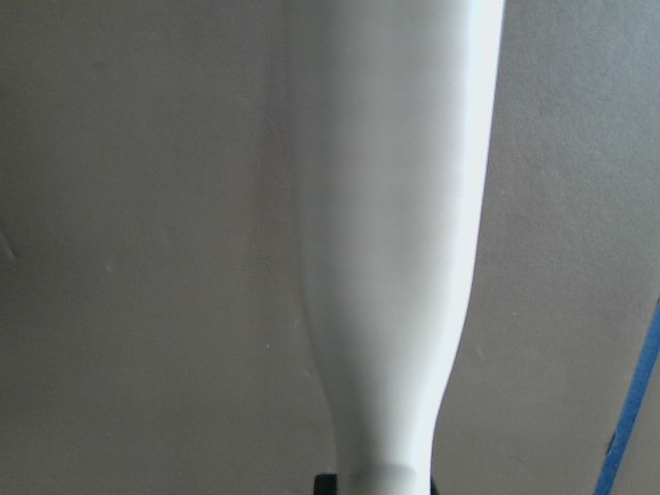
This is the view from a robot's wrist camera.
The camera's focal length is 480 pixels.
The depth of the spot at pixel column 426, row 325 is 11.0 centimetres.
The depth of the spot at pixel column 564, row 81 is 22.0 centimetres.
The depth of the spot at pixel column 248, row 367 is 24.8 centimetres.
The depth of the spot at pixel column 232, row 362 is 24.7 centimetres.
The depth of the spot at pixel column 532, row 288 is 24.7 centimetres.
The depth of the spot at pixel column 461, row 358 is 25.5 centimetres.
